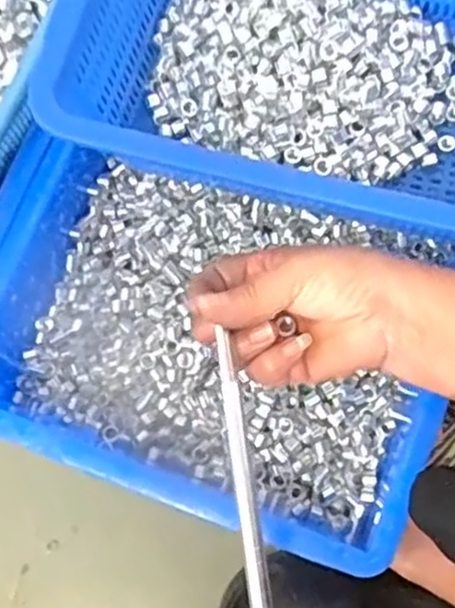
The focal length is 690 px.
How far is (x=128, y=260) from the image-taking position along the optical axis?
535mm

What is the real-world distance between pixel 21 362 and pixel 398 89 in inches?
13.15

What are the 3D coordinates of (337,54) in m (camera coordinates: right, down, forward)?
(0.074, -0.166, 0.463)

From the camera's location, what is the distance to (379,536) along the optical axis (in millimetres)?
402

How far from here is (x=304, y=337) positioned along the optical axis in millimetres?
389

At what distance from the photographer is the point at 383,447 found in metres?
0.457

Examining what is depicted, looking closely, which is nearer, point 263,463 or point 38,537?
point 263,463

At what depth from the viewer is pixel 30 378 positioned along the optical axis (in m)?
0.516

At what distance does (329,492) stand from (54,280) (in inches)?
9.94

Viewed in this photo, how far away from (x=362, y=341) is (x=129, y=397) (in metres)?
0.208

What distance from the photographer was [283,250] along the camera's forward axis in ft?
1.321

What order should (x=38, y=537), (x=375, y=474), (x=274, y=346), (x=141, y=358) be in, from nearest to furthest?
(x=274, y=346)
(x=375, y=474)
(x=141, y=358)
(x=38, y=537)

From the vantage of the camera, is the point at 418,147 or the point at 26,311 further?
the point at 26,311

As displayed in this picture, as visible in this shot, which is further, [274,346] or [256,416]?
[256,416]

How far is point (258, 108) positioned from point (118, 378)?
0.707ft

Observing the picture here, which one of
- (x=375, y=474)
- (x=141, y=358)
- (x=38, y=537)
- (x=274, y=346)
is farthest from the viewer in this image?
(x=38, y=537)

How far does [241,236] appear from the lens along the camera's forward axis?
0.515 metres

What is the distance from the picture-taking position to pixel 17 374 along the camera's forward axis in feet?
1.715

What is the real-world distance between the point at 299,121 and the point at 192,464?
248 mm

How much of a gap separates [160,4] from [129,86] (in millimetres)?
70

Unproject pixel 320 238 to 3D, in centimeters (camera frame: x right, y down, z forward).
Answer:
(7.0, -4.8, 51.0)

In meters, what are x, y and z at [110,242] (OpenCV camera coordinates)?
(-0.089, -0.047, 0.535)

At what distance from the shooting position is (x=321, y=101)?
465mm
